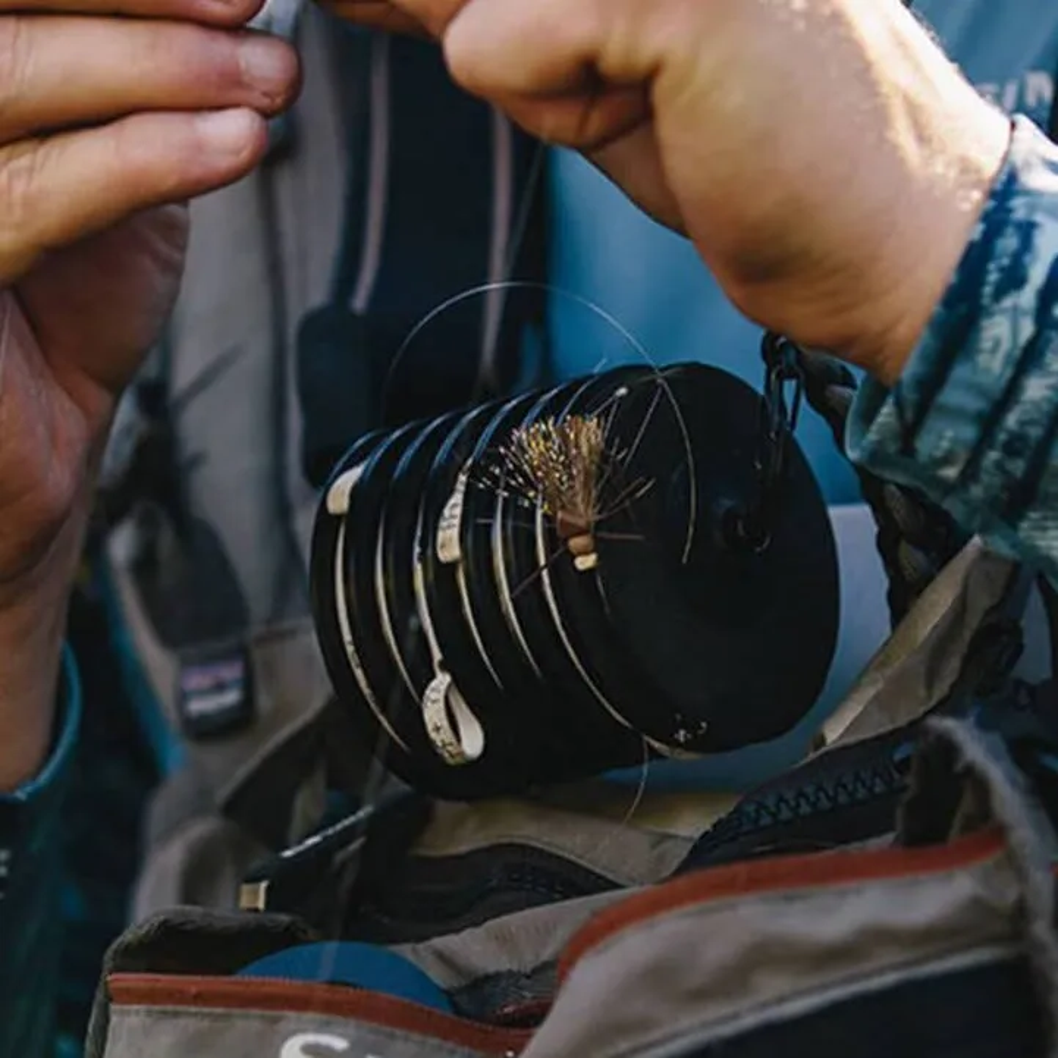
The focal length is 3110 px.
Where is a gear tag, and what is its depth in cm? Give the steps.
Location: (216, 693)
Edge pixels: (203, 738), (229, 647)
Size in pixels = √((229 - 203)² + (738 - 647)²) = 95 px
True size ≈ 2.6 cm
Distance from the camera = focal length · true size / size in pixels = 3110 · 2.6 / 95 = 85.1 cm
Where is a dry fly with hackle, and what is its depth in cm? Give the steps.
Location: (564, 479)
Edge pixels: (512, 432), (637, 537)
Size in pixels = √((637 - 512)² + (537 - 432)²) = 163 px
True size ≈ 3.1 cm
Distance from the camera = focal length · true size / size in pixels = 3110 · 3.1 / 163 = 59.1 cm
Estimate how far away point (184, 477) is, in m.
0.904
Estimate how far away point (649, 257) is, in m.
0.645
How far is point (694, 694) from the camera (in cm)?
59.7
